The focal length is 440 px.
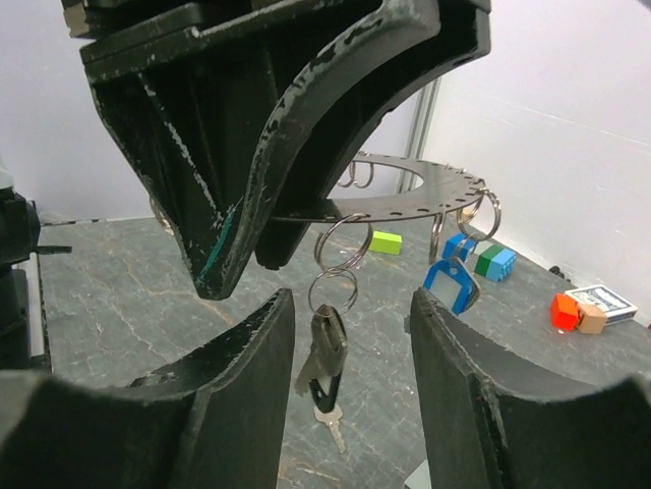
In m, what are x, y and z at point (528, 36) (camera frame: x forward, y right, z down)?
(0.740, 0.355, -0.363)

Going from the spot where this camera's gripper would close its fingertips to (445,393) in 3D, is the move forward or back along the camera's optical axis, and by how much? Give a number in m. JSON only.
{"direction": "back", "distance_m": 0.065}

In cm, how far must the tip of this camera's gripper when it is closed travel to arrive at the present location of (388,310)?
41.3

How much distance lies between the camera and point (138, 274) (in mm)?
549

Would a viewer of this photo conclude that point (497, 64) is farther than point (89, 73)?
Yes

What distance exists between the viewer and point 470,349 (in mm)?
89

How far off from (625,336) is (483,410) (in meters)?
0.65

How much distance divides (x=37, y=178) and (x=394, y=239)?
1.751ft

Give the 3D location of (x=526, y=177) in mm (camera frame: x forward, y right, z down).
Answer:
(774, 366, -121)

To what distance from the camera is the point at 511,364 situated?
0.08 metres

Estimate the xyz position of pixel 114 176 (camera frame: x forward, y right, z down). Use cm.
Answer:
(71.7, -33.1, -10.7)

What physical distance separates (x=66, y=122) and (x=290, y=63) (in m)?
0.66

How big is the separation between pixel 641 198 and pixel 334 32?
27.41 inches

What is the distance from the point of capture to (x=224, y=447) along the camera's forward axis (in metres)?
0.07

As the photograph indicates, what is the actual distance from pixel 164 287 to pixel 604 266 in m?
0.65

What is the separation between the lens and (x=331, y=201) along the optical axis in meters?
0.16

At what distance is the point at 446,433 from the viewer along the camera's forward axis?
0.274 ft

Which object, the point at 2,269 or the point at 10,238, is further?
the point at 2,269

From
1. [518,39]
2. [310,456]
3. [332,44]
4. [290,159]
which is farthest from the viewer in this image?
[518,39]

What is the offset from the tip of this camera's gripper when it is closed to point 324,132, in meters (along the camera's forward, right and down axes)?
(0.000, -0.009, -0.055)

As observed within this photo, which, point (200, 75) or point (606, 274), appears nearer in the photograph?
point (200, 75)

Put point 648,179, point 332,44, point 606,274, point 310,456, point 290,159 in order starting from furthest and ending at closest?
1. point 606,274
2. point 648,179
3. point 310,456
4. point 290,159
5. point 332,44

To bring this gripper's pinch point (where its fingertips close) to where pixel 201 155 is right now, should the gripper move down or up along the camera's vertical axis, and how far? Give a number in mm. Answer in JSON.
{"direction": "up", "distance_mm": 44}

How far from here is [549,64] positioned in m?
0.71

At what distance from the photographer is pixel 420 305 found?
4.94 inches

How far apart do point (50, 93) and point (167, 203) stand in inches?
23.92

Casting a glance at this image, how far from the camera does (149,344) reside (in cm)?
44.3
